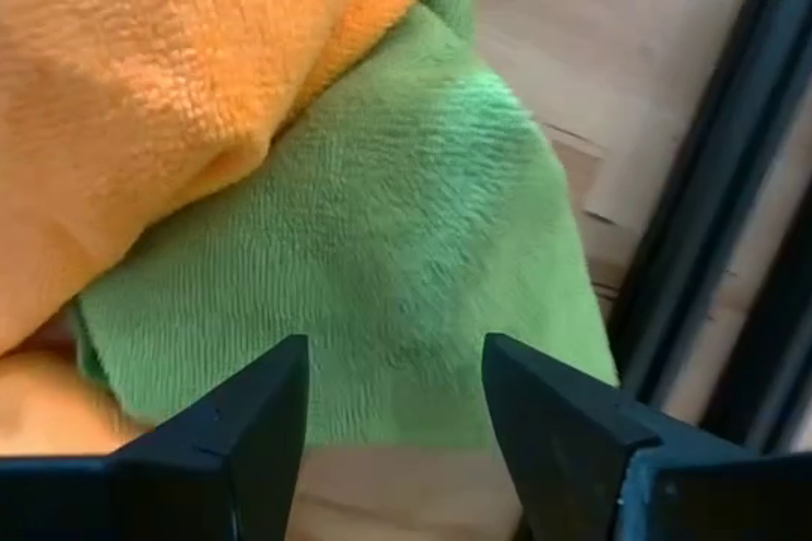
**Question:** does the tool need to go right to center on the orange cloth at (62, 136)
Return a boolean.
**Answer:** False

**Question:** Relative to the gripper, how far over to the left or right is the green towel at (363, 257), in centimeters?
**Answer:** Left: 0.9 cm

**Question:** What is the forward (approach-axis) distance from the jaw tips to the green towel at (363, 257), in centimeters?
**Answer:** 0.8 cm

